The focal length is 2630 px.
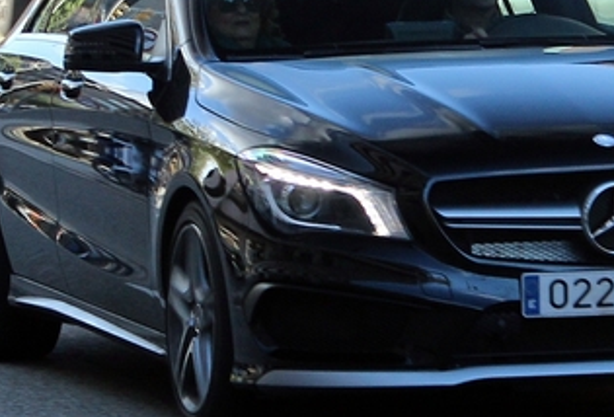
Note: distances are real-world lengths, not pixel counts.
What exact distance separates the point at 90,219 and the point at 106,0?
0.84 m

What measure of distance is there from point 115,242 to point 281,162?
116 cm

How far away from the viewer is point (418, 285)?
20.4 ft

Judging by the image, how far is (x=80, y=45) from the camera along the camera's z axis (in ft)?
23.9

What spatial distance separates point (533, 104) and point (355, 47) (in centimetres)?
83

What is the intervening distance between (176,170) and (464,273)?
0.99m

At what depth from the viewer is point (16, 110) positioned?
833 centimetres

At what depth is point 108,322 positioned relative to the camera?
25.0 feet

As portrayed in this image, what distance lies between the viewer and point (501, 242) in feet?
20.5

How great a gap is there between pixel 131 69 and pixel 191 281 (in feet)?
2.45

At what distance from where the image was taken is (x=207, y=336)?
6.68 metres

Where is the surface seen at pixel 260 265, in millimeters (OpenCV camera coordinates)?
(-113, 139, 6357)

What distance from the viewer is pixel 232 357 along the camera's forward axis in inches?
256

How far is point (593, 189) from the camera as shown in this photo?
626 centimetres

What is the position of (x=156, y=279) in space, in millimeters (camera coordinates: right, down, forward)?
(-399, 189, 7022)

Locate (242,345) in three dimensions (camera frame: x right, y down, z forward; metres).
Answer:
(-0.16, 0.34, 6.44)

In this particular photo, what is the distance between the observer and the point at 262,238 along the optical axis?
635cm

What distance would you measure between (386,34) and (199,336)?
3.60 ft
